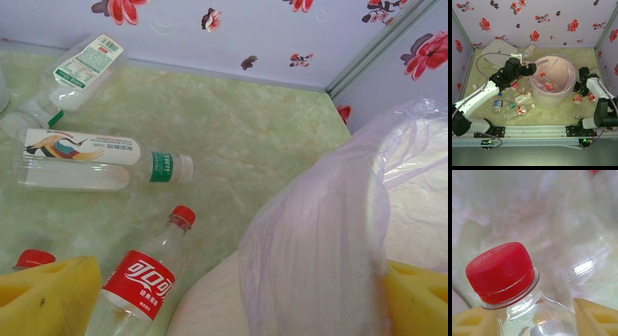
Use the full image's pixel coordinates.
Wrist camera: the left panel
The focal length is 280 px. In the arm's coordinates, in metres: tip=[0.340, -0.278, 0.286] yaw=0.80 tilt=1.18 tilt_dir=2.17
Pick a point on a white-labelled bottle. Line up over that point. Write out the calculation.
White-labelled bottle: pixel (84, 159)
Going straight down, the gripper lands at: (118, 326)
Error right in the picture ≈ -0.081 m
Error up in the picture ≈ 0.150 m
Picture right, in the arm's axes = (cos(yaw), sin(yaw)) = (cos(0.80), sin(0.80)) = (0.697, 0.717)
Picture up, in the arm's axes = (-sin(yaw), cos(yaw)) = (-0.717, 0.697)
Move = error right × picture right + error up × picture up = -0.081 × (0.697, 0.717) + 0.150 × (-0.717, 0.697) = (-0.164, 0.046) m
Target = tip + move = (0.340, -0.278) + (-0.164, 0.046) = (0.176, -0.232) m
Length of the move = √((-0.164)² + 0.046²) = 0.170 m
Lined up to begin with (within 0.02 m)? 0.170 ≥ 0.02, so no
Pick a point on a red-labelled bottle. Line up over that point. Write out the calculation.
Red-labelled bottle: pixel (139, 283)
Going straight down, the gripper lands at: (118, 326)
Error right in the picture ≈ 0.005 m
Error up in the picture ≈ 0.031 m
Picture right, in the arm's axes = (cos(yaw), sin(yaw)) = (cos(0.80), sin(0.80)) = (0.697, 0.717)
Picture up, in the arm's axes = (-sin(yaw), cos(yaw)) = (-0.717, 0.697)
Move = error right × picture right + error up × picture up = 0.005 × (0.697, 0.717) + 0.031 × (-0.717, 0.697) = (-0.019, 0.025) m
Target = tip + move = (0.340, -0.278) + (-0.019, 0.025) = (0.321, -0.253) m
Length of the move = √((-0.019)² + 0.025²) = 0.031 m
Lined up to begin with (within 0.02 m)? 0.031 ≥ 0.02, so no
